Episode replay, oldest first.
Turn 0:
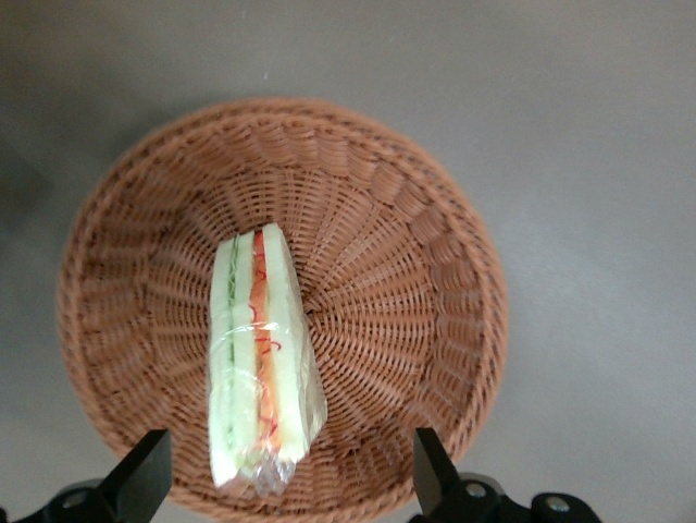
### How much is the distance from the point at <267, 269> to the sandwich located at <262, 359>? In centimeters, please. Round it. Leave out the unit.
6

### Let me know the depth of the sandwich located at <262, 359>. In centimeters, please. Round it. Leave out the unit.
23

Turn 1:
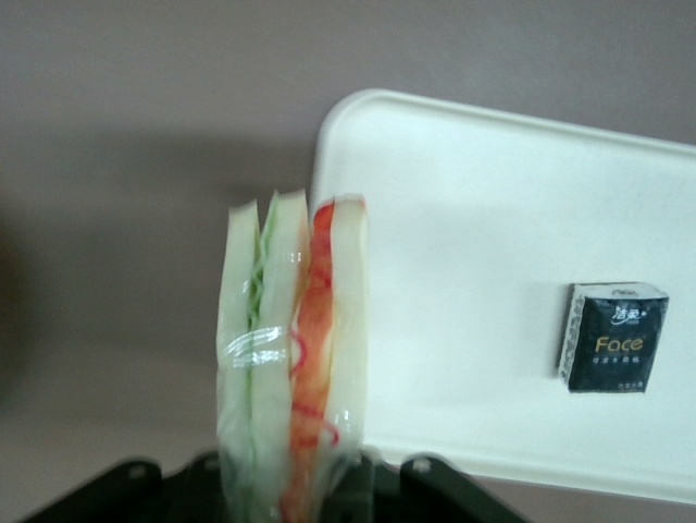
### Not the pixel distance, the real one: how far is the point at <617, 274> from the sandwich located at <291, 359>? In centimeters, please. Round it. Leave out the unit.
25

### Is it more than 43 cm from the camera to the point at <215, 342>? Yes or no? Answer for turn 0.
No

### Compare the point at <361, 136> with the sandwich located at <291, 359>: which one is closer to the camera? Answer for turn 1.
sandwich located at <291, 359>

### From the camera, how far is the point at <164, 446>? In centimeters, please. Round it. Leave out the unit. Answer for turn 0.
13

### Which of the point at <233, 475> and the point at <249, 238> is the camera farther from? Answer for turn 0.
point at <249, 238>

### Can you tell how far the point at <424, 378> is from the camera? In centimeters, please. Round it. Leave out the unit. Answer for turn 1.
31

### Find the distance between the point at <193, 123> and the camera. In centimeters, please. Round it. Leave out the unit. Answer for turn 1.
26

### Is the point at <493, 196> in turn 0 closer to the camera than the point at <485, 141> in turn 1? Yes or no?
No

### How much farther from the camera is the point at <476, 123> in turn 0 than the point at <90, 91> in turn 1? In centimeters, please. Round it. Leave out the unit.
4

